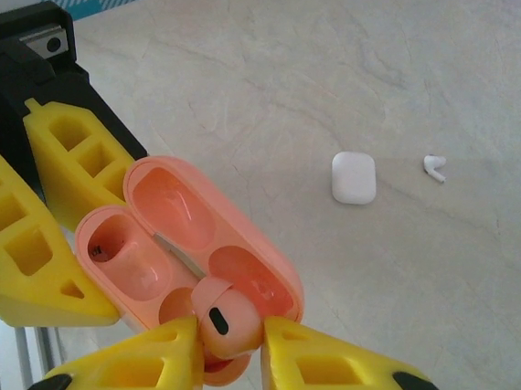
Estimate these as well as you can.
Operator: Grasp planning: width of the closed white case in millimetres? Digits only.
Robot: 46
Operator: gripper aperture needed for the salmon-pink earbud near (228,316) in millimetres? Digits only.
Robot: 14
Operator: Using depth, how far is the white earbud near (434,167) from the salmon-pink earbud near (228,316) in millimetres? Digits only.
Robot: 384
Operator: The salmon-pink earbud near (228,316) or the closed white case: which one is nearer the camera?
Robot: salmon-pink earbud
